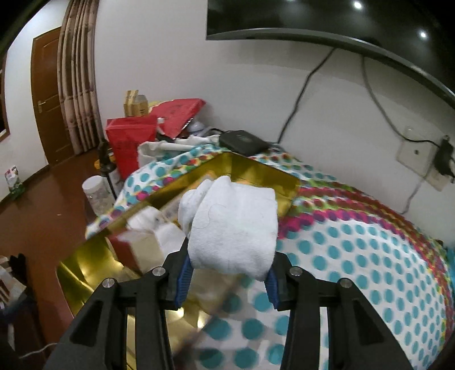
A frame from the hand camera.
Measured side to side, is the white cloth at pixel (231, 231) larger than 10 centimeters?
no
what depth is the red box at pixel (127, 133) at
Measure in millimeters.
380 millimeters
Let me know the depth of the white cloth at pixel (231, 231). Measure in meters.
0.091 meters
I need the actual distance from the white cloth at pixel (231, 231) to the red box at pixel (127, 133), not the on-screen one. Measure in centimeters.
42.7 centimeters
